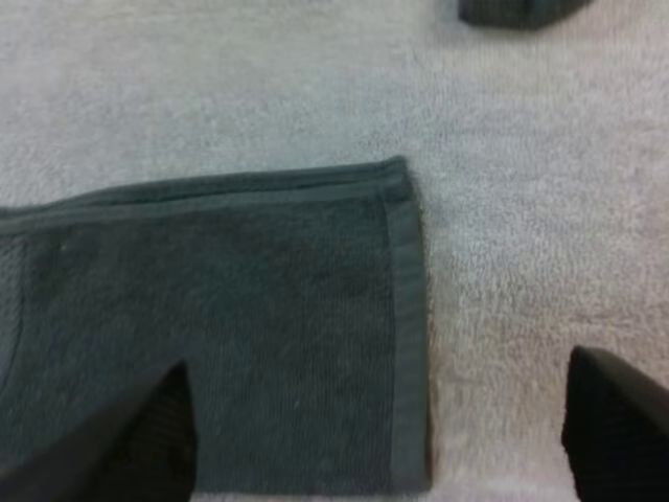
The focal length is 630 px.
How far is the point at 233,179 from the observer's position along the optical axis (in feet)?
1.029

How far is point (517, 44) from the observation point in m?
0.287

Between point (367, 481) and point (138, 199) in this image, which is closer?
point (367, 481)

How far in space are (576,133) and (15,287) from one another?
28.8 centimetres

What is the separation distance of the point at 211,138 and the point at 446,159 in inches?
4.79

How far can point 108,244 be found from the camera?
32.5 cm

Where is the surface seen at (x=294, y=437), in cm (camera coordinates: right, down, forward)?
(-2.1, 7.6, 27.4)

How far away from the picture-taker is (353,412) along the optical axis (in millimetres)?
268

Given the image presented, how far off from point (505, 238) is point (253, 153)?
130mm

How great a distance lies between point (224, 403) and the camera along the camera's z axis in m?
0.287

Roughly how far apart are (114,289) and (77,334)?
2.9 cm

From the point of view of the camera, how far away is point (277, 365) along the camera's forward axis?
0.284 metres

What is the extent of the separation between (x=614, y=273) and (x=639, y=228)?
2.1 cm

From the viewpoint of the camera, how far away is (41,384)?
319mm

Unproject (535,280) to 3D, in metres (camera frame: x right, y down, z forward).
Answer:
(0.079, 0.008, 0.260)

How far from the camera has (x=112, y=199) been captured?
0.333 metres

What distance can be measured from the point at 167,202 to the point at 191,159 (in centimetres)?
2.5

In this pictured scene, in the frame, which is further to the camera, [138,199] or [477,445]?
[138,199]

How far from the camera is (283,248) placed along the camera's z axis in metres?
0.294

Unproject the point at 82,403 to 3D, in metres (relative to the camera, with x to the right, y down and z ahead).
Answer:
(-0.126, 0.069, 0.310)
